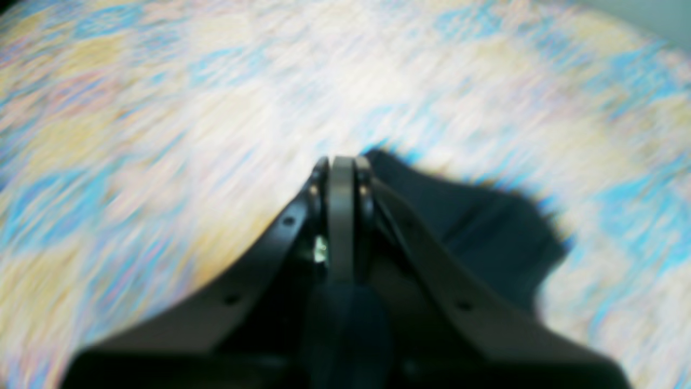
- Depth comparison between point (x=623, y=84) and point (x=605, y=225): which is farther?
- Point (x=623, y=84) is the more distant one.
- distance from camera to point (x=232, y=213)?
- Point (x=232, y=213) sits about 26.8 cm away.
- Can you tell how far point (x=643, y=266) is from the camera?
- Around 23.4 cm.
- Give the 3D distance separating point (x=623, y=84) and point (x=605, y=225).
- Looks like 20.9 cm.
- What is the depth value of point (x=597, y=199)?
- 26.8 cm or so.
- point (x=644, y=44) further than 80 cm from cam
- no
